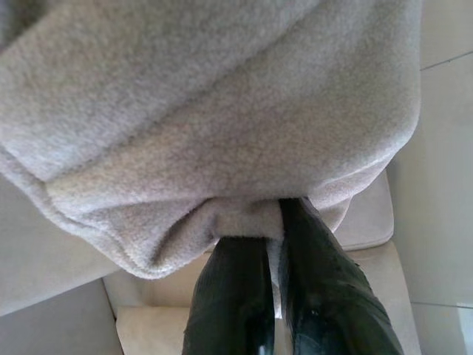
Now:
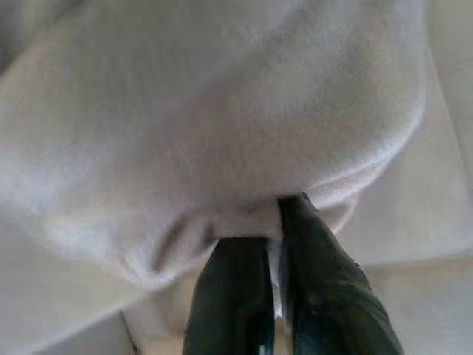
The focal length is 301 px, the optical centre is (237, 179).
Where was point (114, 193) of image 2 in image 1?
out of view
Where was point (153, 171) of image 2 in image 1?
out of view
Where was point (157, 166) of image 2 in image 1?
out of view
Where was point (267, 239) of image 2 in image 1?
on the gripper
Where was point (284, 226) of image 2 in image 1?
on the gripper
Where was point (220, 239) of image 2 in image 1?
on the gripper
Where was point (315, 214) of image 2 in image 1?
on the gripper
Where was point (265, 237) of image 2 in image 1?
on the gripper
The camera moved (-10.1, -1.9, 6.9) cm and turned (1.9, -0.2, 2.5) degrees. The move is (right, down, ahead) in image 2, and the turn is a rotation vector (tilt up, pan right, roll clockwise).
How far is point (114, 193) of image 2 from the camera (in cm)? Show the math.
Same point in image 1: out of view, so can't triangulate
Depth by eye ≈ 6.7 cm
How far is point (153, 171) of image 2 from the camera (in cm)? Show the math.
Same point in image 1: out of view, so can't triangulate
Depth by eye ≈ 6.5 cm
